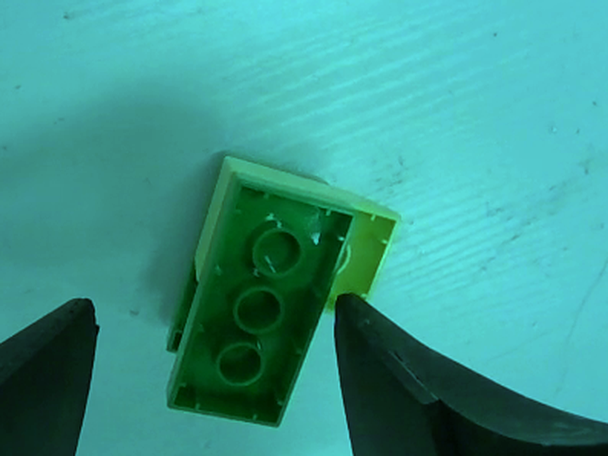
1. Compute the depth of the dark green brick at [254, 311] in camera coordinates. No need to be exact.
around 6 inches
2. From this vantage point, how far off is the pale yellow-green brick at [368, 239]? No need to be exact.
around 7 inches
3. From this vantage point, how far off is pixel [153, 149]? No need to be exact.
around 7 inches
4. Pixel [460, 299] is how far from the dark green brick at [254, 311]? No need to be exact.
around 3 inches
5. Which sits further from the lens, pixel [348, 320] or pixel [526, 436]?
pixel [348, 320]
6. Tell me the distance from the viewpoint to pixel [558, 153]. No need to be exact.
around 8 inches
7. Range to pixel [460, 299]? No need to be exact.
around 8 inches
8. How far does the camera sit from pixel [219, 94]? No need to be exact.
around 7 inches
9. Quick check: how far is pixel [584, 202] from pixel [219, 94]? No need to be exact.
around 5 inches
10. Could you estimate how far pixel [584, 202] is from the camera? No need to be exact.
around 8 inches
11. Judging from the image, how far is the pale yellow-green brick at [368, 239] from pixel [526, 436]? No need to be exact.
around 4 inches
